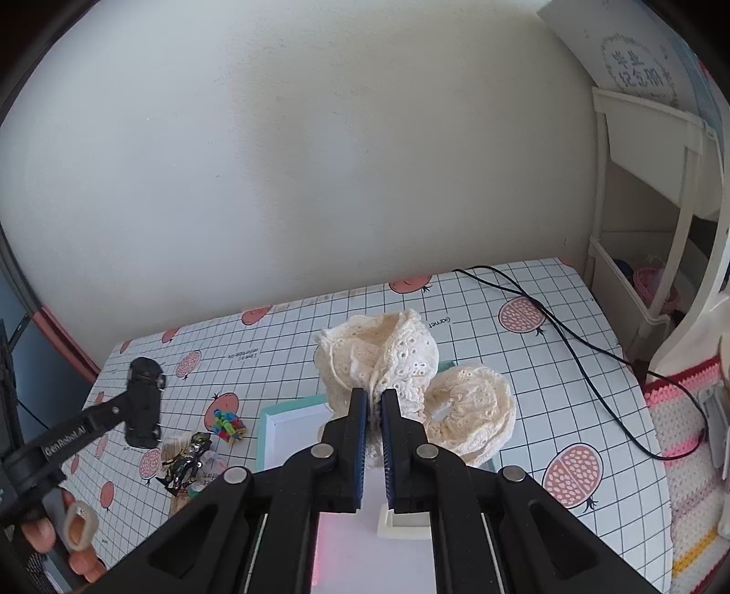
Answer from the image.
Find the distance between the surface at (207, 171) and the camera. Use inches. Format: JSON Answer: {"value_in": 14.8}
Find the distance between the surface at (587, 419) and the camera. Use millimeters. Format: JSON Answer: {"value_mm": 215}
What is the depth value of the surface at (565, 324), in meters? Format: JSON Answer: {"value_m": 0.300}
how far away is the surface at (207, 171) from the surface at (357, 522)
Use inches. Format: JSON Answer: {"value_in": 21.7}
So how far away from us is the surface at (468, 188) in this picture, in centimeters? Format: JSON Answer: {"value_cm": 38.3}
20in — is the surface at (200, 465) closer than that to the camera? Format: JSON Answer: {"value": true}
